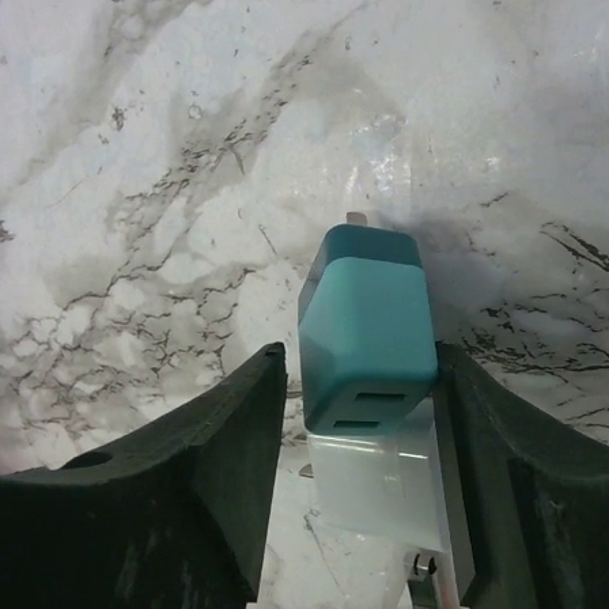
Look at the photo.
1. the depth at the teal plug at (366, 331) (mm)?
Approx. 123 mm.
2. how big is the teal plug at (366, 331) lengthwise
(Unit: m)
Approx. 0.055 m.
